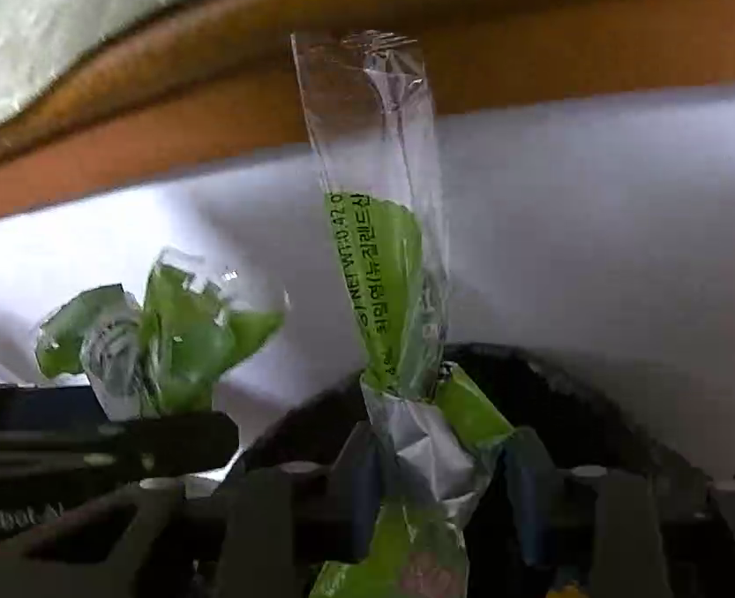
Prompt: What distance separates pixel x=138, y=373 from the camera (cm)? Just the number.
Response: 19.5

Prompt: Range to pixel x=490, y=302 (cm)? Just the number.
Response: 31.3

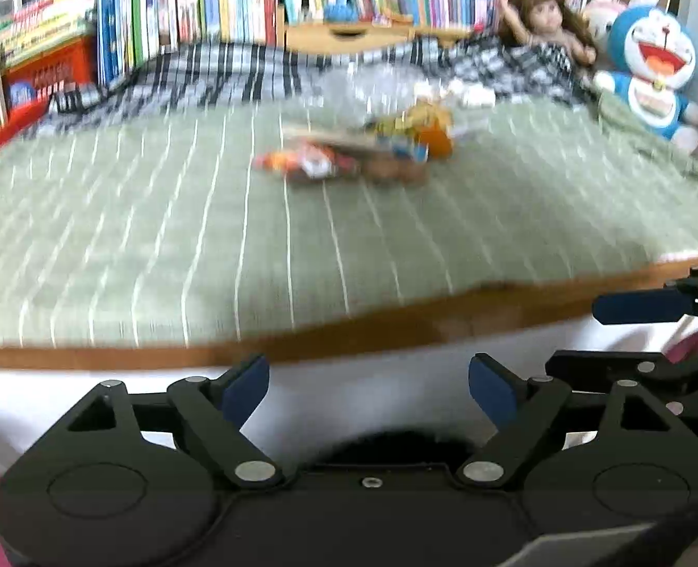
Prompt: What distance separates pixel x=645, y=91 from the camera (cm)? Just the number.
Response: 43.5

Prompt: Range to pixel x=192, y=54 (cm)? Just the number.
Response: 57.7

